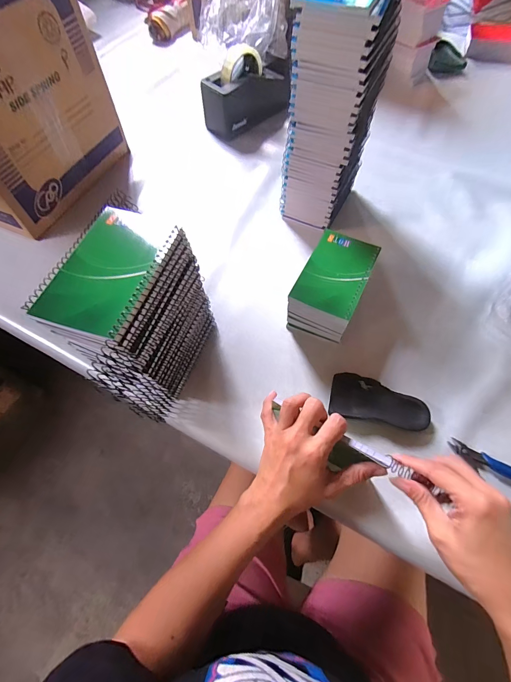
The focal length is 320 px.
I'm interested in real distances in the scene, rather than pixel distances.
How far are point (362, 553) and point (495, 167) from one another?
756 millimetres

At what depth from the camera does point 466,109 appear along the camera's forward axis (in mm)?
720

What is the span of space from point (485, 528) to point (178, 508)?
102.6 cm

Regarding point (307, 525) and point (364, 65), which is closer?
point (364, 65)

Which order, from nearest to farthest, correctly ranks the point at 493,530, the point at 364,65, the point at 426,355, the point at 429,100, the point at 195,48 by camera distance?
the point at 493,530, the point at 364,65, the point at 426,355, the point at 429,100, the point at 195,48

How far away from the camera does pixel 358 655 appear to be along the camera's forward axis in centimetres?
40.2

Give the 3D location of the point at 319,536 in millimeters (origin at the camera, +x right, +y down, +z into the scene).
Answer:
(133, 411, 669)

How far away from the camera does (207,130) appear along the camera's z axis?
0.69 m

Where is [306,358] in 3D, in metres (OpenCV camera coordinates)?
(0.072, 0.024, 0.446)

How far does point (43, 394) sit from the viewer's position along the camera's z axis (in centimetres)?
118.0

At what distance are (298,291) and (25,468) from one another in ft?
4.00

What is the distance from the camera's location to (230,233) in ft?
1.83

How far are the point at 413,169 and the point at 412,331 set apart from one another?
37.6 centimetres

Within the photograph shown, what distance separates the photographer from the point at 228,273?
0.52 metres

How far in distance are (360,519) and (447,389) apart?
204mm

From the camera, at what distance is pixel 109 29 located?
36.24 inches

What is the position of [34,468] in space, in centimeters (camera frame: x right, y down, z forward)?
(-77.1, 44.5, 110.9)

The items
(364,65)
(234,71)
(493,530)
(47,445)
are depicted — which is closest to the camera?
(493,530)

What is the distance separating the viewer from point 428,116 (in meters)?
0.71

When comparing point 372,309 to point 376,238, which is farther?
point 376,238

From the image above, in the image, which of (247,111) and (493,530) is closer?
(493,530)

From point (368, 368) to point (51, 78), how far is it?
2.034 ft

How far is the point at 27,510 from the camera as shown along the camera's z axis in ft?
3.48
